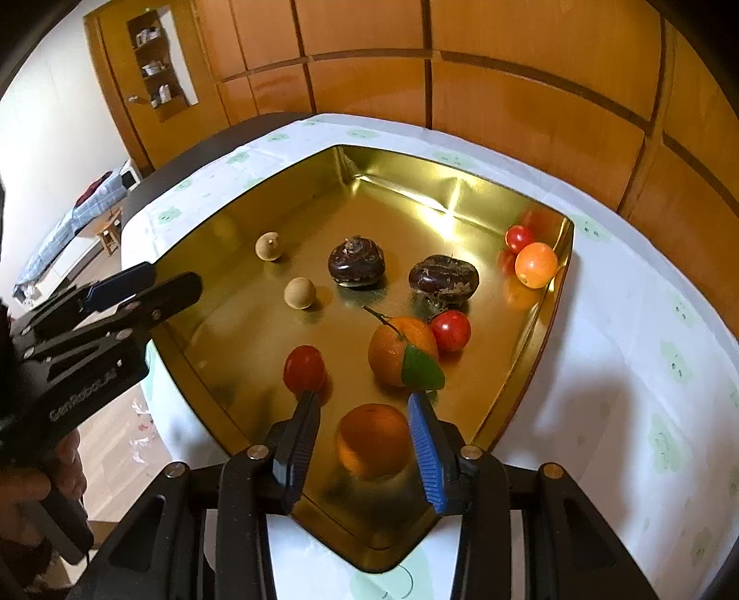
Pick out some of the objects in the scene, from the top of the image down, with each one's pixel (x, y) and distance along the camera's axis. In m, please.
red cherry tomato: [517, 237], 0.213 m
beige longan: [267, 247], 0.236 m
dark brown water chestnut: [358, 261], 0.204 m
dark brown water chestnut: [445, 280], 0.171 m
gold metal tray: [269, 291], 0.234 m
beige longan: [299, 293], 0.203 m
red cherry tomato: [451, 329], 0.168 m
orange tangerine: [386, 348], 0.154 m
red cherry tomato: [304, 369], 0.164 m
orange tangerine: [372, 441], 0.123 m

